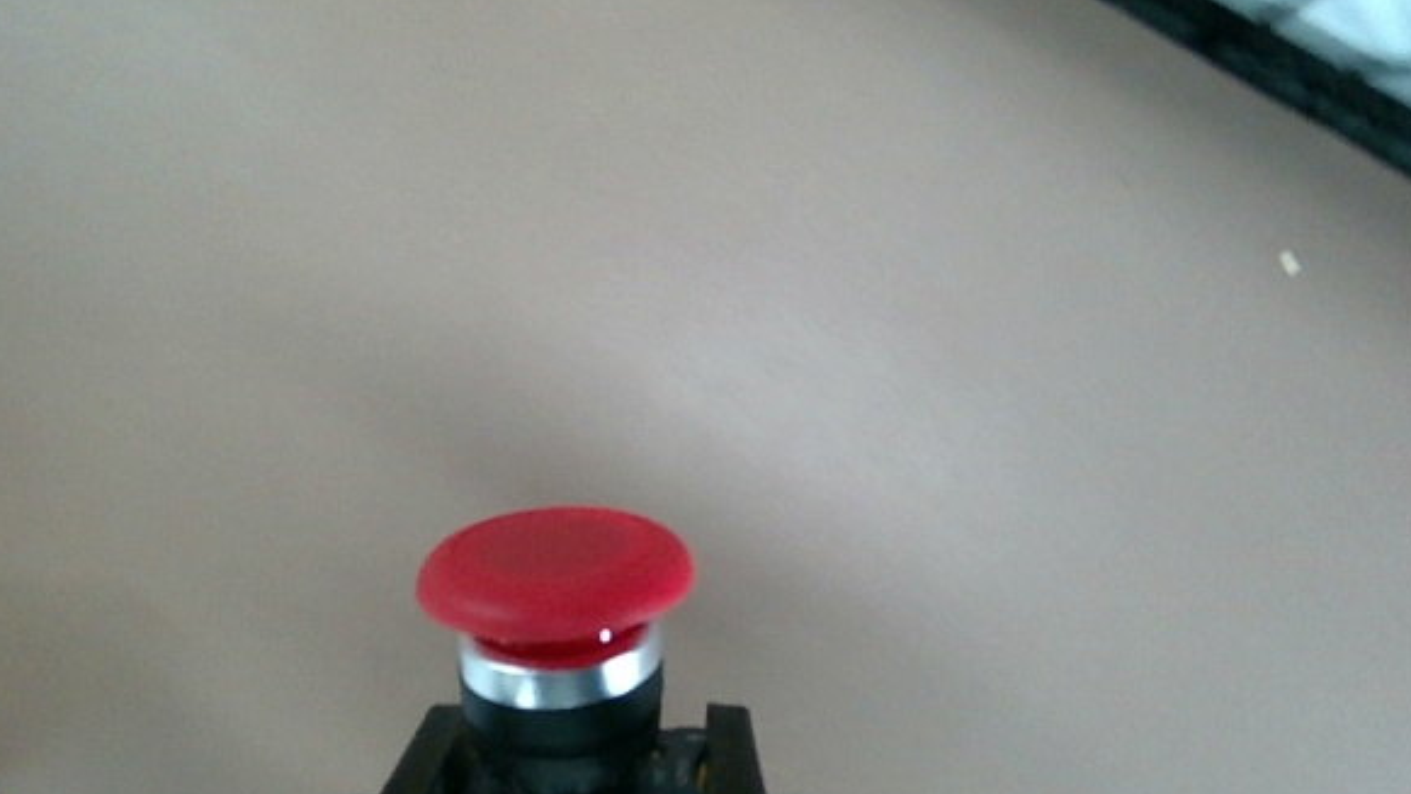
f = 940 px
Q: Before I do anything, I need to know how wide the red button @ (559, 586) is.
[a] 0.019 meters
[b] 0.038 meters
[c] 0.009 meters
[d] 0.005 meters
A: b
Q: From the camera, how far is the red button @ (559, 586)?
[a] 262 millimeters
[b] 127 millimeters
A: b
